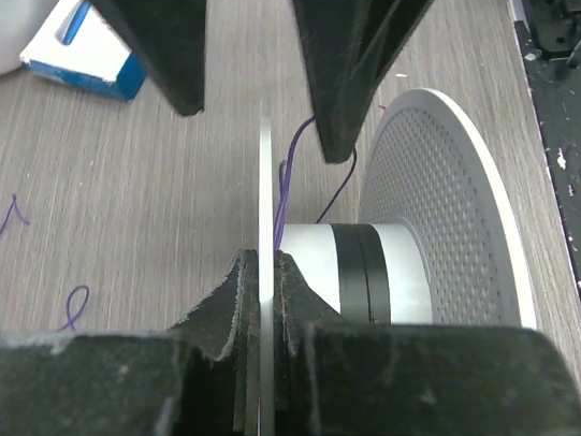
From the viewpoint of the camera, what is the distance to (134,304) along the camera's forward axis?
0.320 metres

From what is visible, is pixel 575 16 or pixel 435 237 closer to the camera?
pixel 435 237

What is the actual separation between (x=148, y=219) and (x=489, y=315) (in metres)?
0.284

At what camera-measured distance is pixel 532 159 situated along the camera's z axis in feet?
1.037

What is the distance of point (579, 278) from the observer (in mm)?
284

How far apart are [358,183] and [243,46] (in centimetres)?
17.6

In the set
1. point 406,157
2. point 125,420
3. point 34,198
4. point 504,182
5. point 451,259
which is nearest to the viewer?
point 125,420

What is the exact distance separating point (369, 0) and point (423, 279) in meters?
0.102

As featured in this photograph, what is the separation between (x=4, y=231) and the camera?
35.9 cm

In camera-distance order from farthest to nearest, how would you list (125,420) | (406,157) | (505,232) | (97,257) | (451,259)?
1. (97,257)
2. (406,157)
3. (451,259)
4. (505,232)
5. (125,420)

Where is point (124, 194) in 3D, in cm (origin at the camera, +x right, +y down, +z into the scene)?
(-14.2, -2.0, 35.4)

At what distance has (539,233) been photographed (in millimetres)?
298

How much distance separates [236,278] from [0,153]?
0.389 m

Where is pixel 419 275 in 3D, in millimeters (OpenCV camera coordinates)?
(49, 22, 162)

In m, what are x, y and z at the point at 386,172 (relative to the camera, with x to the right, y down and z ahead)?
(0.046, -0.022, 0.203)

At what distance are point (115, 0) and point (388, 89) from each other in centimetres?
29.3

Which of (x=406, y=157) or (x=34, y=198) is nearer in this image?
(x=406, y=157)

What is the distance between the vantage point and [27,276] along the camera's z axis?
341 millimetres

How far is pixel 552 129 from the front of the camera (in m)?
0.322

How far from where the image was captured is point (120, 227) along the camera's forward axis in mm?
345

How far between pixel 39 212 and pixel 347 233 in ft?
1.006

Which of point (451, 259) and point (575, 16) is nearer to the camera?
point (451, 259)

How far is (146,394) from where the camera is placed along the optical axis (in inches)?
1.22
